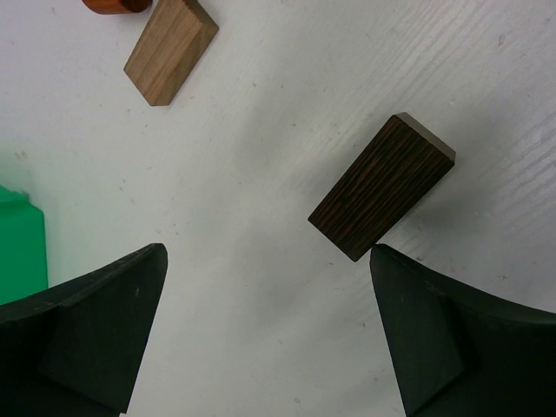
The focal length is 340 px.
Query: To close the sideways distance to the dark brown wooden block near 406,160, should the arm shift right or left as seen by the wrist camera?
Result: Right
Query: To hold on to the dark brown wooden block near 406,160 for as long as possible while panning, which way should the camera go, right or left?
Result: Right
